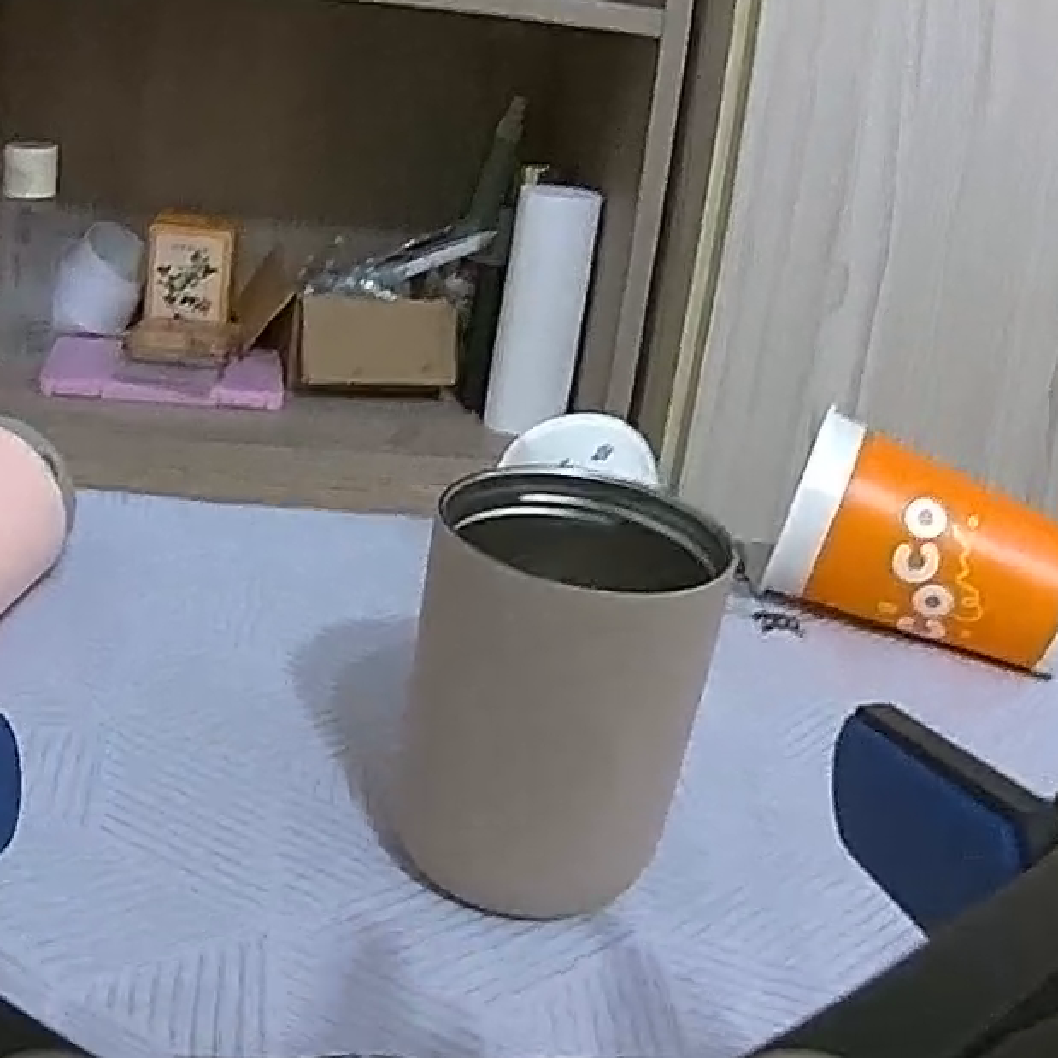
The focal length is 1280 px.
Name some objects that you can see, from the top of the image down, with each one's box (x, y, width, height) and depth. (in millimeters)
- white paper roll: [484, 181, 118, 255], 905 mm
- small cardboard box: [142, 212, 97, 116], 979 mm
- small cardboard box: [285, 294, 173, 99], 932 mm
- beige metal tumbler: [393, 468, 342, 450], 289 mm

